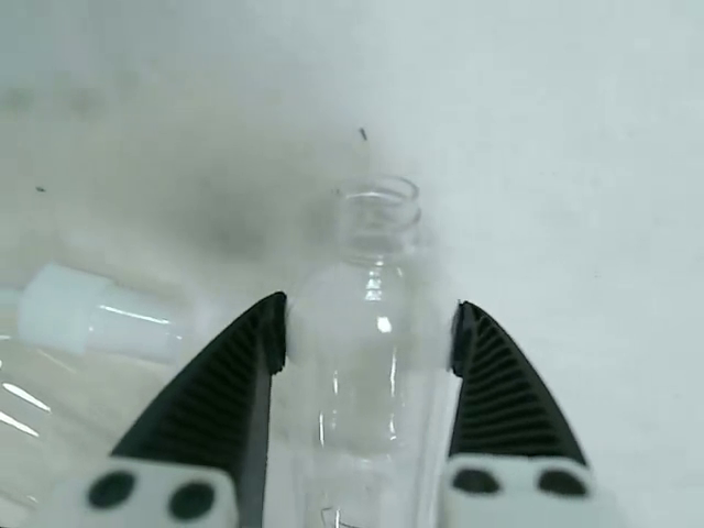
Operator: Between the surface at (650,321) and the surface at (139,370), what's the distance?
(A) 619 mm (B) 156 mm (C) 311 mm (D) 78 mm
Robot: (B)
Operator: Find the depth of the surface at (184,274).
(A) 144 mm (B) 578 mm (C) 289 mm
Robot: (A)
Operator: Distance from the surface at (184,274) to the surface at (601,165)?
(A) 116 mm (B) 53 mm (C) 252 mm (D) 551 mm
Robot: (A)
Operator: I'd like the distance from the camera to the surface at (601,165).
(A) 121 mm (B) 33 mm (C) 78 mm (D) 51 mm
Robot: (A)
Operator: farther from camera: the surface at (492,495) or the surface at (650,321)?
(A) the surface at (650,321) (B) the surface at (492,495)
Robot: (A)
Operator: What's the camera depth reading for the surface at (96,54)?
(A) 119 mm (B) 1018 mm (C) 244 mm (D) 498 mm
Robot: (A)
